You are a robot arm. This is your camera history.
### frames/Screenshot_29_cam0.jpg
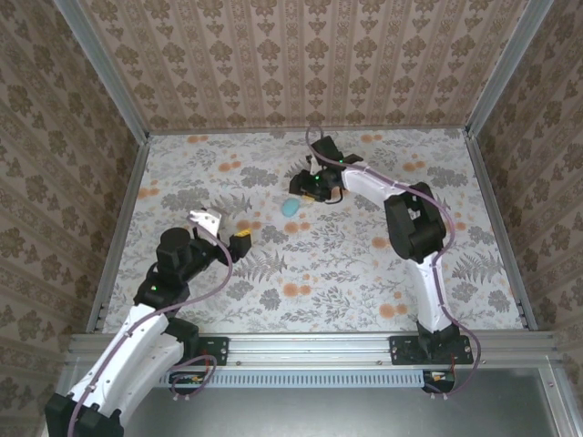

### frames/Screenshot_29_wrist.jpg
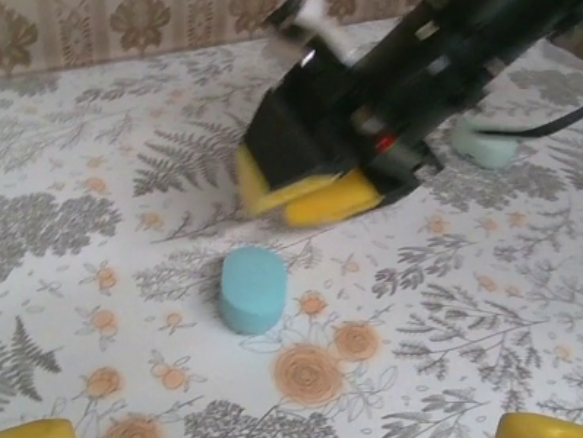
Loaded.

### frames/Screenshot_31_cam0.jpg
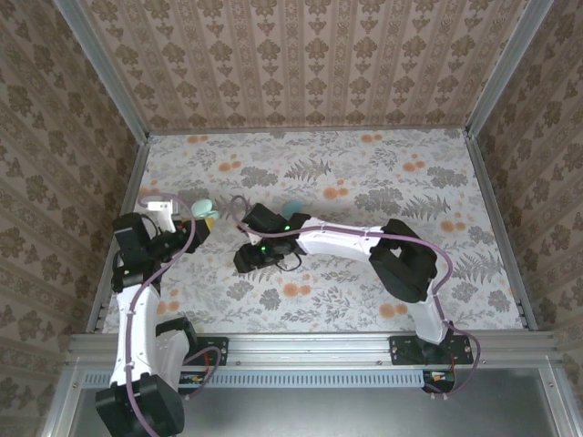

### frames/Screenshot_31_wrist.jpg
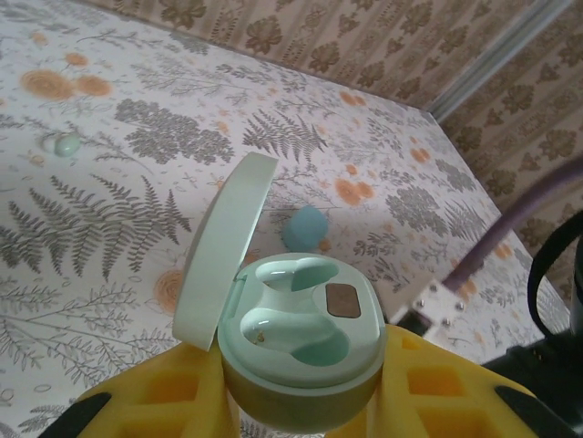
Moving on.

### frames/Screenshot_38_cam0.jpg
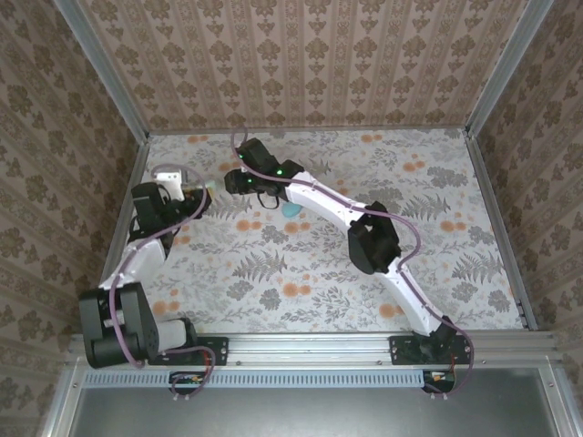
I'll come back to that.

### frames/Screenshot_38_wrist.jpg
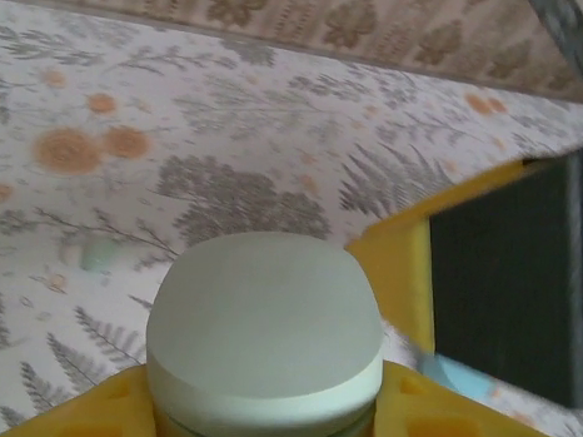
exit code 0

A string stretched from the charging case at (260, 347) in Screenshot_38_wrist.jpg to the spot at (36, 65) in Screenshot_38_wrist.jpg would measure 34.3cm.
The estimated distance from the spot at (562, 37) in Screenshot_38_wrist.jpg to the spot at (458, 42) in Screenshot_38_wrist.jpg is 52.7cm.
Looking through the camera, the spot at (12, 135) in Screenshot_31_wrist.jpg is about 29.1cm away.
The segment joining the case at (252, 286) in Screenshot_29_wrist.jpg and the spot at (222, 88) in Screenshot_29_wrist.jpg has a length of 28.3cm.
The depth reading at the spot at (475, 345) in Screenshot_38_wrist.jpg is 12.4cm.
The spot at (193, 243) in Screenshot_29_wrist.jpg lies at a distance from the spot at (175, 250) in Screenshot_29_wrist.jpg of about 1.5cm.
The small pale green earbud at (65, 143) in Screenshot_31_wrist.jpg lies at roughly 30.2cm from the camera.
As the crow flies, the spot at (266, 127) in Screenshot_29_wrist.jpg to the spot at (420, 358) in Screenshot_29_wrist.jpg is 17.2cm.
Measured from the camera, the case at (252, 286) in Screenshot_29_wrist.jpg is 34.7cm away.
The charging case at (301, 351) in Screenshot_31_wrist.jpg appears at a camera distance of 7.9cm.
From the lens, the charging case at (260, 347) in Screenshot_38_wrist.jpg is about 7.1cm away.
